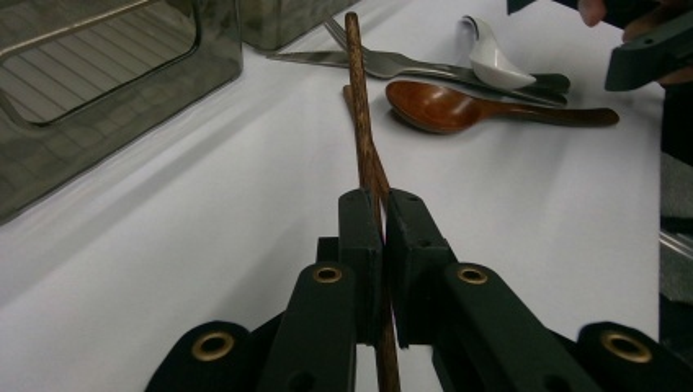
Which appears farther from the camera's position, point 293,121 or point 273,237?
point 293,121

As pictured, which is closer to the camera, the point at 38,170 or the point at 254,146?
the point at 38,170

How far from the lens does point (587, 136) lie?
9.73 inches

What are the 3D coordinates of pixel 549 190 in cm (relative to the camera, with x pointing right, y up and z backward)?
(12.2, 0.3, -20.9)

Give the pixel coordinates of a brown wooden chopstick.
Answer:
[357, 90]

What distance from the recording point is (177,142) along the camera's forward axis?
179 millimetres

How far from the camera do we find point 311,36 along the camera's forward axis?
254 mm

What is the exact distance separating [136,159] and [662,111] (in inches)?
15.02

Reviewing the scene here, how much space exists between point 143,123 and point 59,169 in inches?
1.57

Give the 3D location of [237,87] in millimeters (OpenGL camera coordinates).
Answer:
(-64, 64, -211)

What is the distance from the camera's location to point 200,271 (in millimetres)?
144

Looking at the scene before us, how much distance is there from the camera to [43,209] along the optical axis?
14.7 cm

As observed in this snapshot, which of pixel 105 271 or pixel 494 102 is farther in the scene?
pixel 494 102

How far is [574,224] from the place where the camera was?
7.74 inches

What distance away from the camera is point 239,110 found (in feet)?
0.66

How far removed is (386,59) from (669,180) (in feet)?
4.85

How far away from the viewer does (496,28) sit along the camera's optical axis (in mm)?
315

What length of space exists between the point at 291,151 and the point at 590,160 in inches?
7.70
